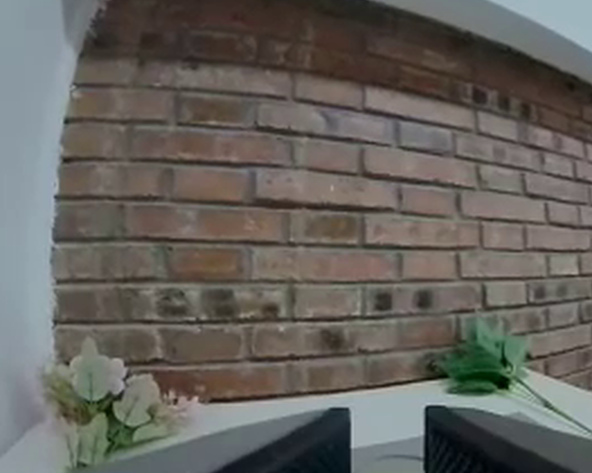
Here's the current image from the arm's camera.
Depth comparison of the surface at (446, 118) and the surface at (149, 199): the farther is the surface at (446, 118).
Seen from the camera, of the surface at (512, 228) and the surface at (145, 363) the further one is the surface at (512, 228).
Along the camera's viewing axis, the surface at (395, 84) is 0.57 m out.
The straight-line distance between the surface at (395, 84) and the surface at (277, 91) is 0.21 m.
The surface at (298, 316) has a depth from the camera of 0.52 m.
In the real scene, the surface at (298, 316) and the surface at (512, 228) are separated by 0.45 m, point to point.
